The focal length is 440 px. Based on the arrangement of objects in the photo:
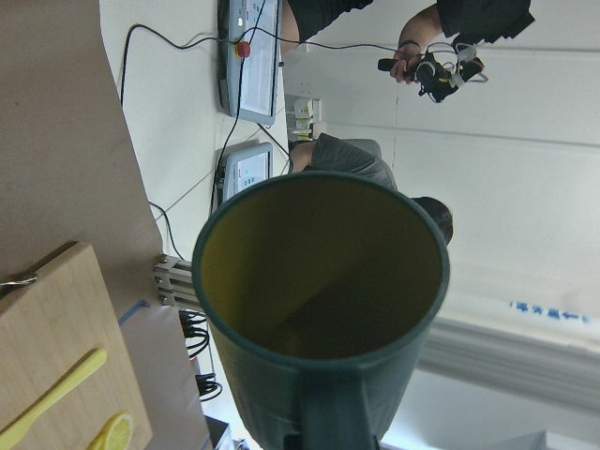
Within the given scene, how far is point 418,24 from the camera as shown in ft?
4.335

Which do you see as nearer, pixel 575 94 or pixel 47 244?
pixel 47 244

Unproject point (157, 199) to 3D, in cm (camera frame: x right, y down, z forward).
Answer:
(-23.8, -4.7, 73.0)

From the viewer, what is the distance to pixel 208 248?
153mm

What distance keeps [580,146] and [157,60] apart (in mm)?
2107

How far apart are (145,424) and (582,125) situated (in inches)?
87.93

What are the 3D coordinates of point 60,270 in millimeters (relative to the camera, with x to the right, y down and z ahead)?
(-228, 41, 414)

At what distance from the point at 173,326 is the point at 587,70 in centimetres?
211.2

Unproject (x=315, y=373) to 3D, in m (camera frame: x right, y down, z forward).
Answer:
(0.004, 0.038, 0.113)

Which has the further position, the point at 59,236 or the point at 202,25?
the point at 202,25

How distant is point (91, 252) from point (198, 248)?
35.1 cm

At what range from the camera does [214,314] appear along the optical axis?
0.422 ft

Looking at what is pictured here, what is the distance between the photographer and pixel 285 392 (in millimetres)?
122

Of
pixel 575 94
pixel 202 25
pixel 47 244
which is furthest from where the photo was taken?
pixel 575 94

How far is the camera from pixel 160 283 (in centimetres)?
57.4

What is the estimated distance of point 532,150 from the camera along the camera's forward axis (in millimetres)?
2170

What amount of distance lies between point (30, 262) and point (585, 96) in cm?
229.1

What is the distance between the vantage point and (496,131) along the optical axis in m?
2.187

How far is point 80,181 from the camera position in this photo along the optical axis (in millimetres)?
440

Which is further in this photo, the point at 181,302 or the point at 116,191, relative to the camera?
the point at 181,302

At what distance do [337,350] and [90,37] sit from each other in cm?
39.1

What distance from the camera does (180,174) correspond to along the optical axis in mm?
778

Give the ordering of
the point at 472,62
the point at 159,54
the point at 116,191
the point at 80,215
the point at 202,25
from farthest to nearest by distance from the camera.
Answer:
1. the point at 472,62
2. the point at 202,25
3. the point at 159,54
4. the point at 116,191
5. the point at 80,215
